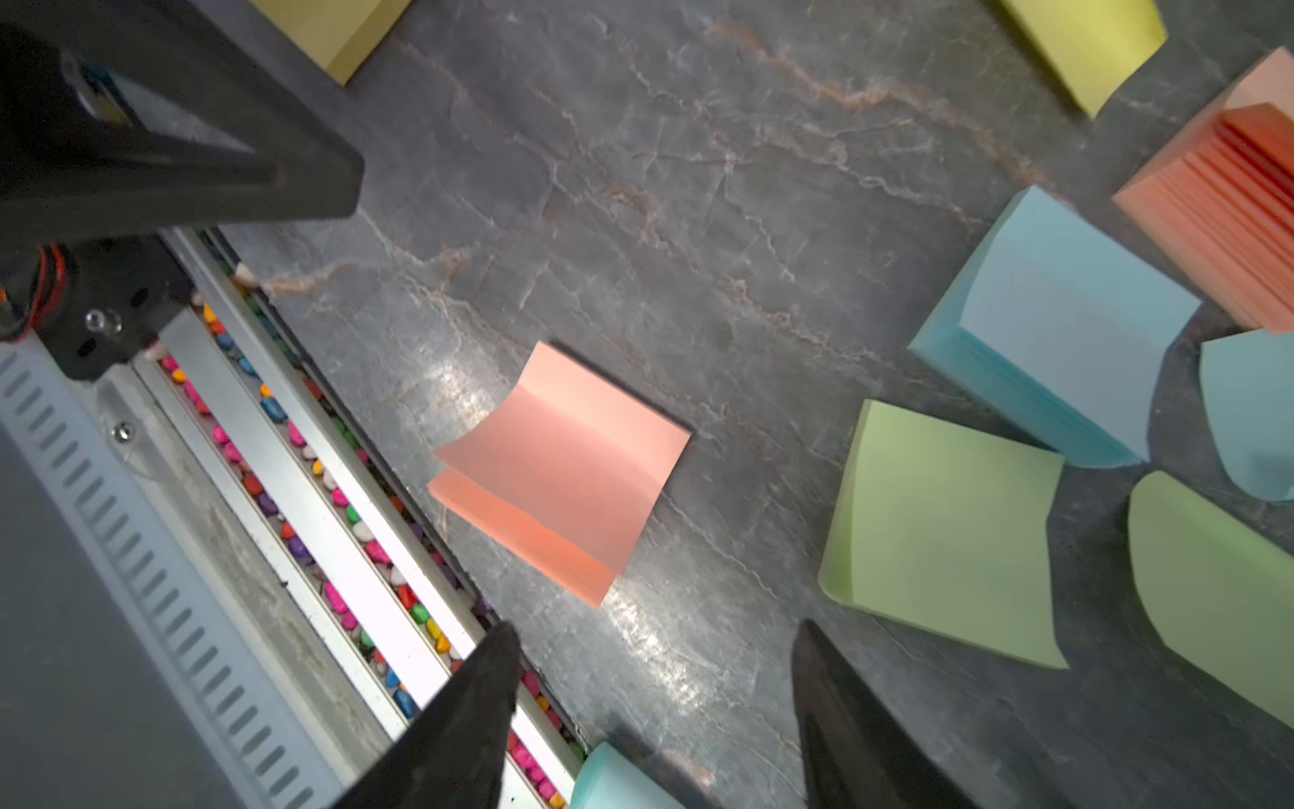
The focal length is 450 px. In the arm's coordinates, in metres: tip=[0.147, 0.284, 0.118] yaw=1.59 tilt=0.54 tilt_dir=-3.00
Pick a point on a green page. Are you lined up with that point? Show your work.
Green page: pixel (937, 543)
Where the gripper would land: (670, 535)
Offset right in the image ≈ 0.106 m
Offset up in the image ≈ 0.003 m
Image right, in the arm's axes = (cos(yaw), sin(yaw)) = (cos(1.59), sin(1.59)) = (-0.019, 1.000)
Image up, in the arm's axes = (-sin(yaw), cos(yaw)) = (-1.000, -0.019)
Move = offset right · image right + offset up · image up = 0.106 · (-0.019, 1.000) + 0.003 · (-1.000, -0.019) = (-0.005, 0.106) m
Goal = tip + move = (0.147, 0.284) + (-0.005, 0.106) = (0.142, 0.390) m
Length of the move = √((-0.005)² + 0.106²) = 0.106 m
Lined up (within 0.02 m)? 0.106 ≥ 0.02, so no
